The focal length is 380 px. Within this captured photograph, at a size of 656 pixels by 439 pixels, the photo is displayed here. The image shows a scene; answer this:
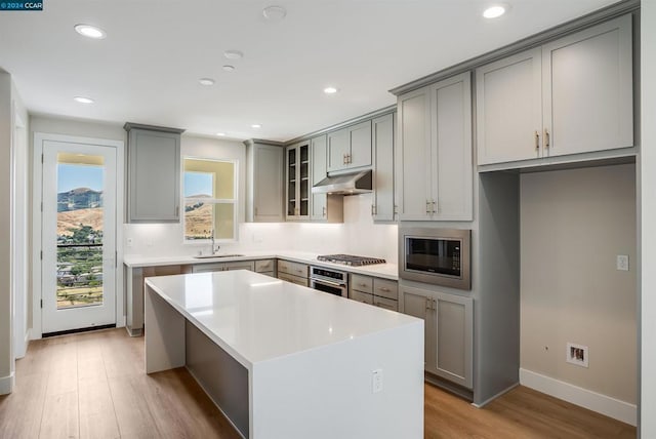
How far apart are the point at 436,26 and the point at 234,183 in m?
4.09

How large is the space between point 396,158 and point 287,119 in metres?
1.49

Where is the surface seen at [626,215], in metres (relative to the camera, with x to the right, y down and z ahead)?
(2.04, -0.02, 2.58)

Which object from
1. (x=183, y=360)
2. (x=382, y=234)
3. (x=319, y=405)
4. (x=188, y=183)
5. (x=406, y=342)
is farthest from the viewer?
(x=188, y=183)

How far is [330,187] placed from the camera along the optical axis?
443cm

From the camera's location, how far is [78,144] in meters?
4.57

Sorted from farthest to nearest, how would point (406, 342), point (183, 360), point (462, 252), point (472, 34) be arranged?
point (183, 360) > point (462, 252) > point (472, 34) > point (406, 342)

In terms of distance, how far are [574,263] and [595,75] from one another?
1.38 meters

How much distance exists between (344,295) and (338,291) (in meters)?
0.14

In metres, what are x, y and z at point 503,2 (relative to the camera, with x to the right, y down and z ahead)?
(0.95, -1.17, 2.04)

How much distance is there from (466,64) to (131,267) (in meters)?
4.04

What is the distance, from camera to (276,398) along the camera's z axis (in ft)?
4.64

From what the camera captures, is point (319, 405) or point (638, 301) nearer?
point (319, 405)

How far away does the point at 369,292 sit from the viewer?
3740mm

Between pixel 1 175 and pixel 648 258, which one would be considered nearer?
pixel 648 258

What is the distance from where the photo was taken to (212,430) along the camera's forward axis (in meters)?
2.54

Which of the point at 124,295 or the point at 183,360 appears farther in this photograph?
the point at 124,295

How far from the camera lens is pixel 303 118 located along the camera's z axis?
4383 millimetres

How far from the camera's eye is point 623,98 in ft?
6.76

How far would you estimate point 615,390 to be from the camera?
2.65 meters

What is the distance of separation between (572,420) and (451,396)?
81 centimetres

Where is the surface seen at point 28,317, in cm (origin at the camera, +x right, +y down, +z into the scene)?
(-343, 112, 433)

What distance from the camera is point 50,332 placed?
446 centimetres
